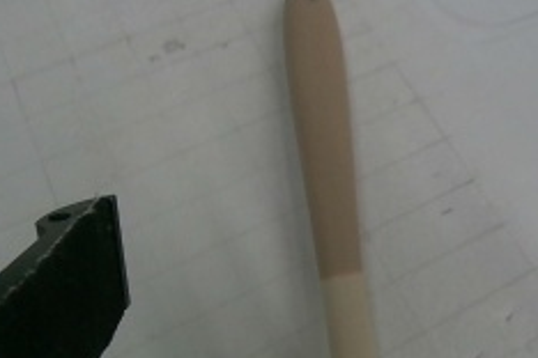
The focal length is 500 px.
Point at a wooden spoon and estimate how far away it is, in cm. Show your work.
Location: (327, 187)
Edges: (311, 226), (358, 221)
Size in pixels = sqrt((358 - 311)^2 + (226 - 221)^2) = 47 px
Real size: about 1.7 cm
Distance from the camera = focal length * real size / size in pixels = 500 * 1.7 / 47 = 18.1 cm
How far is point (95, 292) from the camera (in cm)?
8.4
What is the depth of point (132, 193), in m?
0.183
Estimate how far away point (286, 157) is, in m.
0.191
